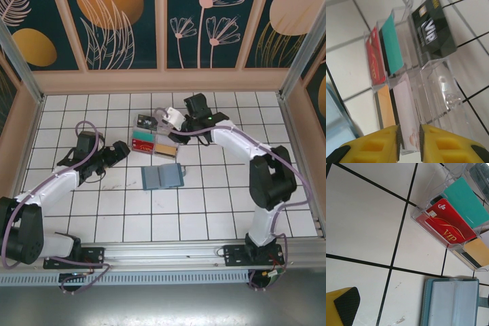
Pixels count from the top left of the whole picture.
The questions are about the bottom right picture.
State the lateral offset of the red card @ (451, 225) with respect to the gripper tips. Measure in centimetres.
right by 4.4 cm
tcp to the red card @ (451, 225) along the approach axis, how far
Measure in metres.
0.132 m
